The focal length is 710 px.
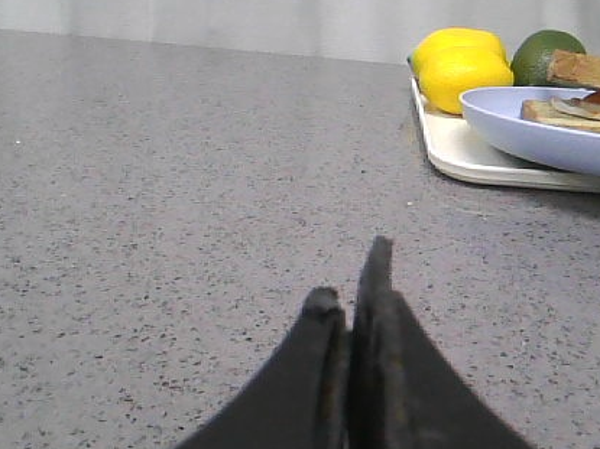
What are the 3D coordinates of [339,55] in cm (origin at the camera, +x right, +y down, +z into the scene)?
(4.3, -18.6, 77.0)

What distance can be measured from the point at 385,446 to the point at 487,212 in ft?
1.13

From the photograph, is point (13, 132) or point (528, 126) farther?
point (13, 132)

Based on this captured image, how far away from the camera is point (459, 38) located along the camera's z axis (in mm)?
604

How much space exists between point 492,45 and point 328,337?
55.7cm

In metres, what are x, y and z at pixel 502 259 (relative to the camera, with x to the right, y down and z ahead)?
(0.102, 0.018, 0.351)

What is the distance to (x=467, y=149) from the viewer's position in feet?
1.64

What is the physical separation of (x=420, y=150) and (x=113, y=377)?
0.30 m

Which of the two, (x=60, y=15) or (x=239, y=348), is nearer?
(x=239, y=348)

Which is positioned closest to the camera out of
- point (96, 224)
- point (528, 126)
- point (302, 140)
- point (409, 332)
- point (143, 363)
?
point (409, 332)

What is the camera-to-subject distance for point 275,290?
31.7cm

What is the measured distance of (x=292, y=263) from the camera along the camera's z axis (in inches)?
13.40

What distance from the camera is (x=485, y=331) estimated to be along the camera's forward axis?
291 millimetres

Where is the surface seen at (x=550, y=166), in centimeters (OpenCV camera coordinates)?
(15.2, -3.5, 41.9)

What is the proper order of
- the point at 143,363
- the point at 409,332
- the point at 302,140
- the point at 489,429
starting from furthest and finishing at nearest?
1. the point at 302,140
2. the point at 143,363
3. the point at 409,332
4. the point at 489,429

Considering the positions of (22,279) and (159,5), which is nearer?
(22,279)

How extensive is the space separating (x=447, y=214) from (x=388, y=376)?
32.5 cm

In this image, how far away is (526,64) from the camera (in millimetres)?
596

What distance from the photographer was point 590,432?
24.0 centimetres

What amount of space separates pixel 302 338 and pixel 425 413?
0.03 m

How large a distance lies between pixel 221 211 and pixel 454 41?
0.31 meters

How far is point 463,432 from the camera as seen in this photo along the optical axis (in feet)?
0.23

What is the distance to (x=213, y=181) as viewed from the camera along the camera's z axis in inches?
16.87
